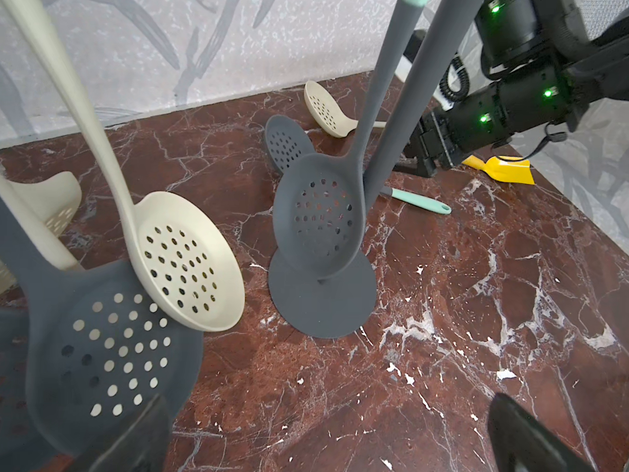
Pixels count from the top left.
Is pixel column 488, row 24 more in the foreground than pixel column 627, row 324?
Options: Yes | No
Answer:
Yes
how far away is pixel column 475, row 410 from the camera in this shot
Options: 71.5 centimetres | 36.4 centimetres
Answer:
36.4 centimetres
Quick one: depth of pixel column 234, row 143?
Options: 49.9 centimetres | 89.5 centimetres | 160.8 centimetres | 27.8 centimetres
Answer:
49.9 centimetres
Please compare pixel column 597, row 259 and pixel column 343, row 357 and say which is nearer to the camera.
Options: pixel column 343, row 357 | pixel column 597, row 259
Answer:
pixel column 343, row 357
